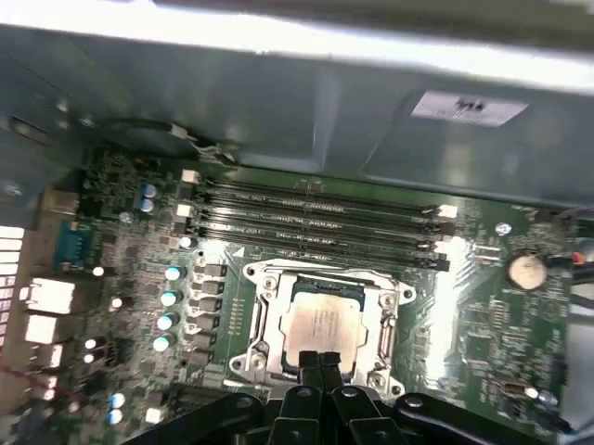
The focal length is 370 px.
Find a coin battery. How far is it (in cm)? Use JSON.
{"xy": [526, 269], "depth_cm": 21.2}
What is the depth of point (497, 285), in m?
0.217
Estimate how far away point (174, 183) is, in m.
0.228
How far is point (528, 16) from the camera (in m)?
0.075
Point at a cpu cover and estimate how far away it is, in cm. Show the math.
Position in the image: (382, 320)
Endpoints: (252, 319), (395, 335)
Size in pixels = √((395 - 252)² + (335 - 319)²) = 144 px
Actual size ≈ 8.3 cm
Depth = focal length · actual size / size in pixels = 370 · 8.3 / 144 = 21.3 cm
